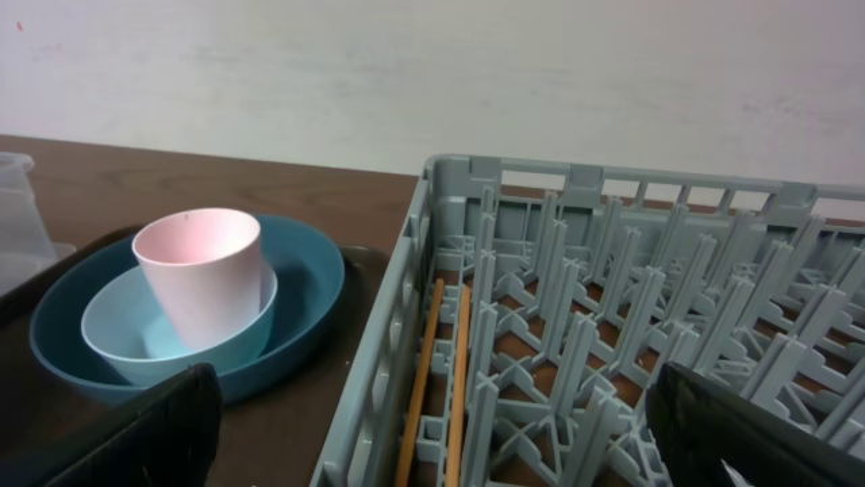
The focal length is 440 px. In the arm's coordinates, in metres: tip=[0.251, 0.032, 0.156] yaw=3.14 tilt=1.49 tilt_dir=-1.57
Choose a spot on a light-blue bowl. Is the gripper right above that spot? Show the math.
Light-blue bowl: pixel (127, 330)
Spot straight below the gripper: below the image
Offset right in the image ≈ -0.211 m
Offset up in the image ≈ 0.168 m
Image right, in the arm's axes = (cos(yaw), sin(yaw)) = (cos(3.14), sin(3.14)) = (-1.000, 0.002)
Image up, in the arm's axes = (-sin(yaw), cos(yaw)) = (-0.002, -1.000)
Move = offset right × image right + offset up × image up = -0.211 × (-1.000, 0.002) + 0.168 × (-0.002, -1.000) = (0.211, -0.168) m
New position = tip + move = (0.251, 0.032) + (0.211, -0.168) = (0.462, -0.136) m
Distance to move = √(0.211² + (-0.168)²) = 0.270 m
Lined up (within 0.02 m)? 0.270 ≥ 0.02, so no
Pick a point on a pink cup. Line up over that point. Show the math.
Pink cup: pixel (196, 249)
Spot straight below the gripper: below the image
Offset right in the image ≈ -0.167 m
Offset up in the image ≈ 0.204 m
Image right, in the arm's axes = (cos(yaw), sin(yaw)) = (cos(3.14), sin(3.14)) = (-1.000, 0.002)
Image up, in the arm's axes = (-sin(yaw), cos(yaw)) = (-0.002, -1.000)
Move = offset right × image right + offset up × image up = -0.167 × (-1.000, 0.002) + 0.204 × (-0.002, -1.000) = (0.167, -0.204) m
New position = tip + move = (0.251, 0.032) + (0.167, -0.204) = (0.418, -0.172) m
Distance to move = √(0.167² + (-0.204)²) = 0.264 m
Lined up to begin with (within 0.02 m)? 0.264 ≥ 0.02, so no
